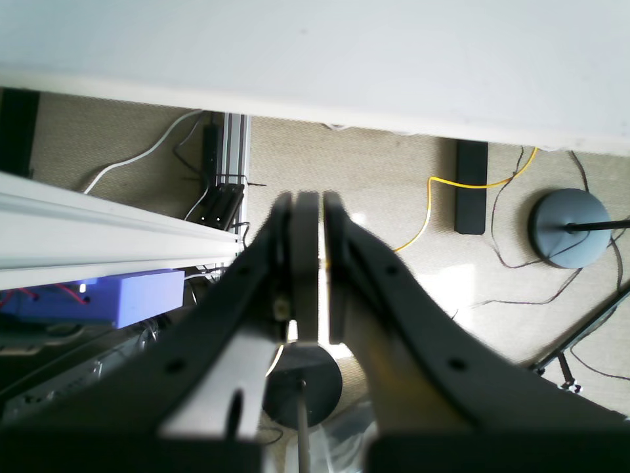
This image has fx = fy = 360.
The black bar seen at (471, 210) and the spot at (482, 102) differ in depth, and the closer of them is the spot at (482, 102).
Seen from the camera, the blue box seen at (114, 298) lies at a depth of 277 millimetres.
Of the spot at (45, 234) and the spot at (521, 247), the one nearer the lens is the spot at (45, 234).
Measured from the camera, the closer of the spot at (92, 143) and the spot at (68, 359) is the spot at (68, 359).
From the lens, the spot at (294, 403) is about 903 millimetres away.
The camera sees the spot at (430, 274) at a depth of 969 millimetres.
